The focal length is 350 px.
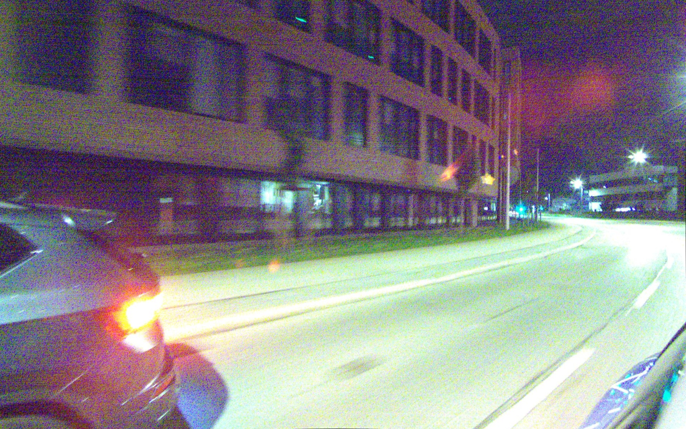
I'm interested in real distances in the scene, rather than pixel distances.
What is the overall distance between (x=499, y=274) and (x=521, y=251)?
14.4 feet

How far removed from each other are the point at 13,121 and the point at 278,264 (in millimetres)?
7528

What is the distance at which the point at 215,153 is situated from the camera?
12.3 m

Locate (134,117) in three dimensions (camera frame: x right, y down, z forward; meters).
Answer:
(-6.13, -2.68, 10.66)

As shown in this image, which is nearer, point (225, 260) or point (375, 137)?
point (225, 260)

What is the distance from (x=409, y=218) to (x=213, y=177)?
1440cm

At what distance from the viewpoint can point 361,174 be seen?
1713cm

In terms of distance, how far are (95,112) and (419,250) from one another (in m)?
10.7

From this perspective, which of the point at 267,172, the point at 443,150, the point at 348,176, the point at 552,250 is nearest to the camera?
the point at 552,250

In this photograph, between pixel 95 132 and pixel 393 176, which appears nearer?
pixel 95 132

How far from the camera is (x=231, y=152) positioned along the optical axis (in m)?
12.7

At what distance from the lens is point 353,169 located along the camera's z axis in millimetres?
16750

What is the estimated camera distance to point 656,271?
29.3 ft

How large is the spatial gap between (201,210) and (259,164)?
292cm

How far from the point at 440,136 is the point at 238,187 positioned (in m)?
13.2

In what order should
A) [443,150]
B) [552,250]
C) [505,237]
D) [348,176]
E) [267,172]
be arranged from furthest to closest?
1. [443,150]
2. [505,237]
3. [348,176]
4. [267,172]
5. [552,250]

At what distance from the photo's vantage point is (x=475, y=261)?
984 centimetres

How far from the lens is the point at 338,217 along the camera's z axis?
18.7 meters

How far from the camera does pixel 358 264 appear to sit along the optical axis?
907cm

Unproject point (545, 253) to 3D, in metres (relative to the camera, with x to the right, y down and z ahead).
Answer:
(7.23, 1.46, 12.42)

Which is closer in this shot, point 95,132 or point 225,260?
point 225,260

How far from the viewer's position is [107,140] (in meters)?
10.2

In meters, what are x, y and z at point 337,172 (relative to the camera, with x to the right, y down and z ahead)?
(-0.04, -1.66, 16.04)
